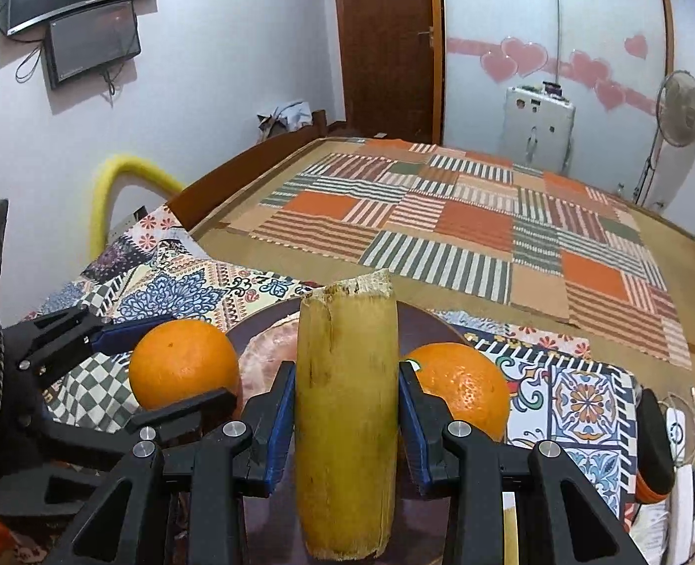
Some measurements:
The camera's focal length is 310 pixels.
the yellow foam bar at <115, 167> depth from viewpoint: 91.4 centimeters.
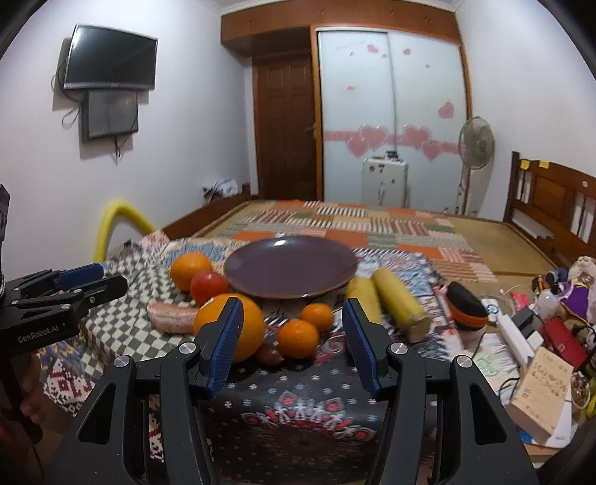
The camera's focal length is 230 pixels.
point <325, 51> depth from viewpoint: 167.4 centimeters.
